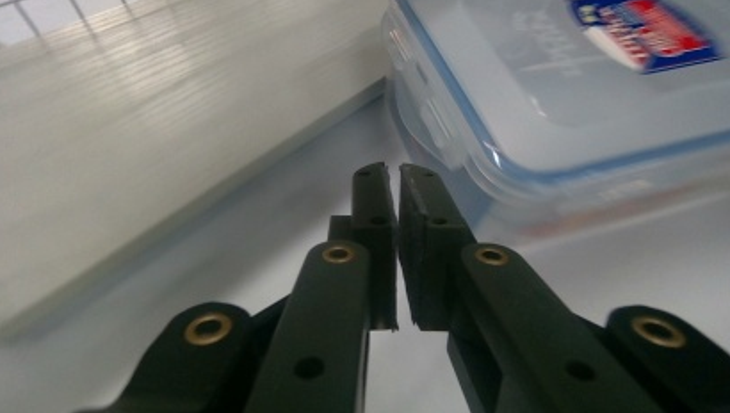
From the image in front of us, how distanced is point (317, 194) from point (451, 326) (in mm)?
118

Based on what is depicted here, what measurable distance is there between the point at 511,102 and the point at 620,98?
0.126ft

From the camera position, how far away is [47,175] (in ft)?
0.547

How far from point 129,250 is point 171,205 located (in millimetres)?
24

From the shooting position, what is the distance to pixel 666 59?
0.143m

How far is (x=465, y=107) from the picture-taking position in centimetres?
12.8

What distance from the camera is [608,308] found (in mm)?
165

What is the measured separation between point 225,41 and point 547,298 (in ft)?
0.742

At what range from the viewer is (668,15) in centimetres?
15.8

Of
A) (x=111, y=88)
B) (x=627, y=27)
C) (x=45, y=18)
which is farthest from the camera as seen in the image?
(x=45, y=18)

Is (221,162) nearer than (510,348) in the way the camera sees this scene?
No

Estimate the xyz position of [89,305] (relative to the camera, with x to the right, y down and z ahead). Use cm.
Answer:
(-10.9, 3.9, 15.2)

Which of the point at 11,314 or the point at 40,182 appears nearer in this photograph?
the point at 11,314

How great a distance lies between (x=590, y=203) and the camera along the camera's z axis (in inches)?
4.83

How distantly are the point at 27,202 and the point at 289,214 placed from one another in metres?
0.107

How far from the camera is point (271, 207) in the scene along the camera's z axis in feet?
0.594

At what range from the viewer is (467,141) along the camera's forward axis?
12.3 cm

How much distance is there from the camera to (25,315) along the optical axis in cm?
13.6

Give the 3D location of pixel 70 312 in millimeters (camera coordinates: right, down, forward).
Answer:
(-115, 41, 149)

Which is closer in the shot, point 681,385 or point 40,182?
point 681,385

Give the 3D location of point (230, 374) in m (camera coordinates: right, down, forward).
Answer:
(-0.018, 0.023, 0.052)

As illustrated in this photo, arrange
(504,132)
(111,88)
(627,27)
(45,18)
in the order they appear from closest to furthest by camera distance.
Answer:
(504,132)
(627,27)
(111,88)
(45,18)

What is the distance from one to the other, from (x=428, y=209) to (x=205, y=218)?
0.397ft
